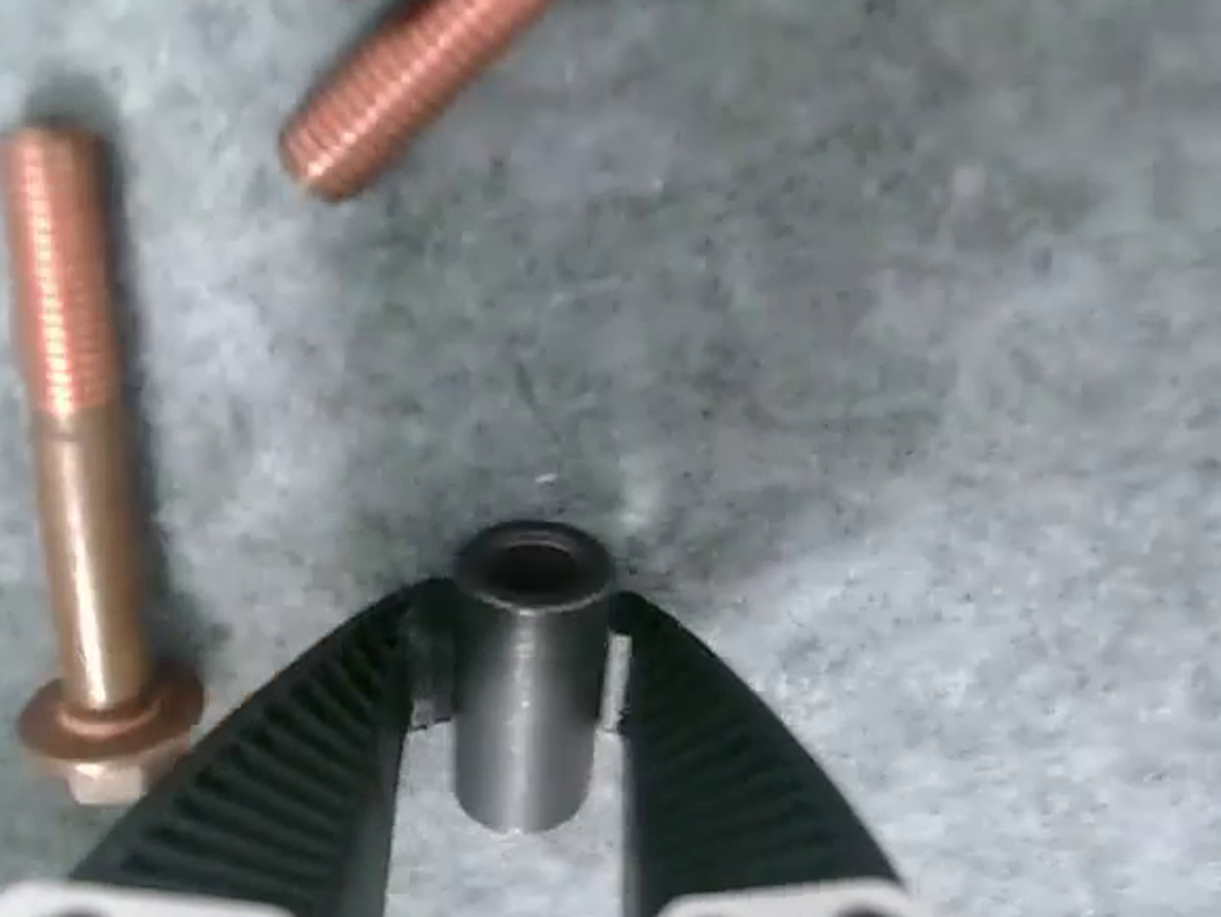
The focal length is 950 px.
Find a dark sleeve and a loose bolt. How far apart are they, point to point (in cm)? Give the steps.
Dark sleeve: at (535, 719), depth ~ 10.3 cm
Loose bolt: at (77, 434), depth ~ 9.7 cm
Offset in the image plane ~ 5.6 cm
Depth offset = 10.3 - 9.7 = 0.6 cm
Straight-line distance = sqrt(offset in the image plane**2 + depth offset**2) = sqrt(5.6**2 + 0.6**2) = 5.6 cm
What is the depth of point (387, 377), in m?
0.105
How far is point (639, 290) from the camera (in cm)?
10.1
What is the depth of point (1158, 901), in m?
0.152
